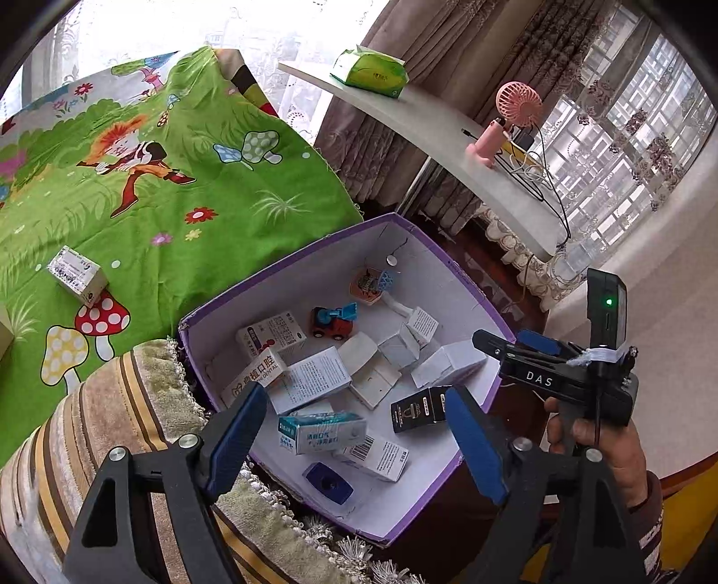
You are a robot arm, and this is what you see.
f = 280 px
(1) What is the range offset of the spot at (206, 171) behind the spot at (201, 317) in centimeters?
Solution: Looks like 7.7 cm.
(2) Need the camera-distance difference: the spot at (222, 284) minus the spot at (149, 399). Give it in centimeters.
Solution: by 10.0 cm
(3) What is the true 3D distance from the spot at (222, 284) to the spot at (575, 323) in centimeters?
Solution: Roughly 144.0 cm.
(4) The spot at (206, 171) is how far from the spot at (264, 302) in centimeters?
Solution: I get 19.1 cm.
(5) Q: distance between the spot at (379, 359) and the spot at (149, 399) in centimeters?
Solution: Close to 28.2 cm.
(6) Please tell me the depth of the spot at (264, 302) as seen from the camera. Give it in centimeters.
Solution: Estimated at 28.4 cm.
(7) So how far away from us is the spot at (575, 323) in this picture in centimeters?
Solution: I'd estimate 103.0 cm.
